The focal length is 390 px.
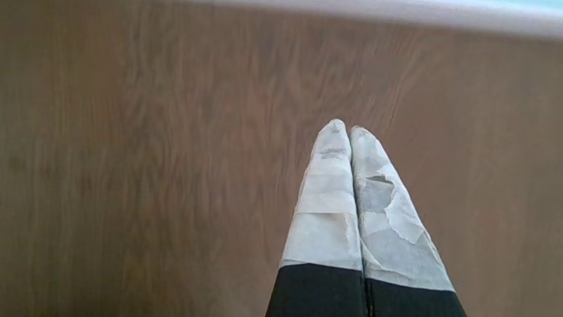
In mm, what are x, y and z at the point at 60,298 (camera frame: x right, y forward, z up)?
(-329, 600, -209)

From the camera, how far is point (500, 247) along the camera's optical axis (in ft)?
2.19

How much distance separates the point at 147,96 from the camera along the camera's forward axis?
0.59 metres

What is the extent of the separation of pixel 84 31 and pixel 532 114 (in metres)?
0.75

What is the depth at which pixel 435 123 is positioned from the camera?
637mm

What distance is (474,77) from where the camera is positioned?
63.6 centimetres

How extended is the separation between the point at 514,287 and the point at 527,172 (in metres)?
0.21

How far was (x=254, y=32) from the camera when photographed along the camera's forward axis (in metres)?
0.60

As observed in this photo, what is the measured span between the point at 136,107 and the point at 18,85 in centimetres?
16.6

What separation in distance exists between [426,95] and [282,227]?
1.065 ft

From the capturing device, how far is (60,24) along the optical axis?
58.1 cm

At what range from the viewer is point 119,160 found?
1.957ft

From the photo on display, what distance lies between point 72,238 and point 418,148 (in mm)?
561

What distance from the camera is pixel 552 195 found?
2.204ft

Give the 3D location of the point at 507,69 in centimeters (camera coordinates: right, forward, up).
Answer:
(39.5, 64.2, 15.5)

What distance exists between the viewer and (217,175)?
60.9 centimetres

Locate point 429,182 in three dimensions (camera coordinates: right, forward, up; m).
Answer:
(0.255, 0.646, -0.041)

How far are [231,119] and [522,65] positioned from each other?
0.51 meters
